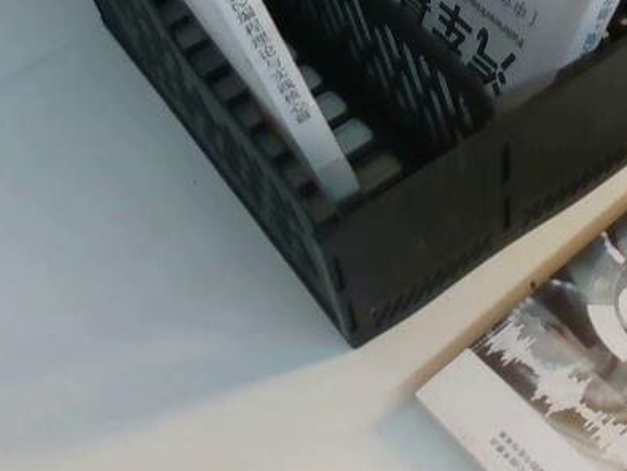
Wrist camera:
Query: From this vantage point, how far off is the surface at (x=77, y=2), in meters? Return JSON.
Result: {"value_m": 0.567}
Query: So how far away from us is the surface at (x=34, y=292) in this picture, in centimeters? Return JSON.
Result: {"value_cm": 49.0}
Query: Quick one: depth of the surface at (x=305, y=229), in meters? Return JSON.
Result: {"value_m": 0.365}
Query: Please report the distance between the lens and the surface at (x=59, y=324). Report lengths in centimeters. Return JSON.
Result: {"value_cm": 47.6}
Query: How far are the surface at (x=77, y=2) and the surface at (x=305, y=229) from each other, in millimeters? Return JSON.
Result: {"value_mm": 278}
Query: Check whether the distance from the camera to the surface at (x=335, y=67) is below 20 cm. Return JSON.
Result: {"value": false}
